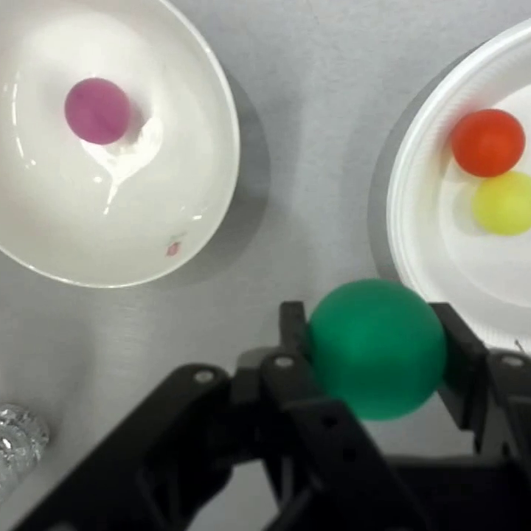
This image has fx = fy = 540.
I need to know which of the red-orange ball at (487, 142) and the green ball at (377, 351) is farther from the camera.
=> red-orange ball
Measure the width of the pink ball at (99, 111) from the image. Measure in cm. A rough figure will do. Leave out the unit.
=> 4
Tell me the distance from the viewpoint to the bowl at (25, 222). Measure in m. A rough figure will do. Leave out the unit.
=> 0.34
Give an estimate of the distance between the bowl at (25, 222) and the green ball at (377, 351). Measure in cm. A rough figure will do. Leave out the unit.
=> 27
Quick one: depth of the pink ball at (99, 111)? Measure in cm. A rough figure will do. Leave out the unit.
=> 32
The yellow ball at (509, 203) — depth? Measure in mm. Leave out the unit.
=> 322
